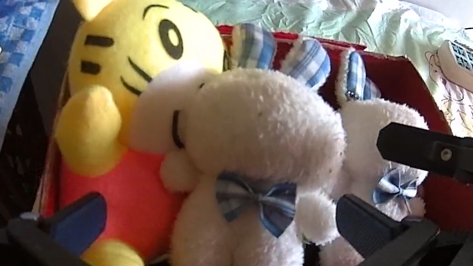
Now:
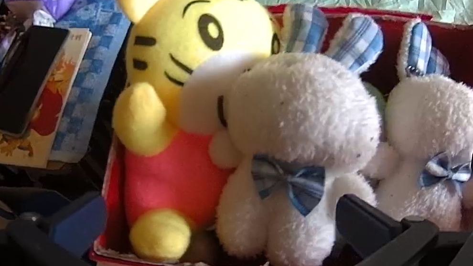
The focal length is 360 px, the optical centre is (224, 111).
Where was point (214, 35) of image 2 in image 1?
[175, 42]
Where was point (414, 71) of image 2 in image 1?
[353, 96]
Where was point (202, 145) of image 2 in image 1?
[153, 166]
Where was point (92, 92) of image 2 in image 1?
[0, 112]
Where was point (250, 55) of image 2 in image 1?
[204, 70]
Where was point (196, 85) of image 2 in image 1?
[153, 95]
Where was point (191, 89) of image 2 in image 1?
[147, 100]
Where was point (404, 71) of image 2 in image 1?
[345, 96]
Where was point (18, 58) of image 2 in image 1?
out of view
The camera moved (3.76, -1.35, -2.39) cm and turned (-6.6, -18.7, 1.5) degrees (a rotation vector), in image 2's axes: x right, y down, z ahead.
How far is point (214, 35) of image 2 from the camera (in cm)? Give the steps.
Same point in image 1: (175, 42)
Lens distortion: small
With the camera's turn undone = (175, 42) rotated by (6.6, 18.7, -1.5) degrees = (292, -4)
Parallax in x = 292 - 214 = 78 px
Pixels from centre = 292 - 224 = 68 px
Depth = (focal length * move right - pixels from centre * move ahead) / parallax = (360 * 3.76 - 68 * (-2.39)) / 78 = (1353.6 - (-162.52)) / 78 = 1516.12 / 78 = 19.4 cm
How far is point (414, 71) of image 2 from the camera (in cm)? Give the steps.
Same point in image 1: (353, 96)
Lens distortion: too large to triangulate
Depth by eye ~ 23.8 cm
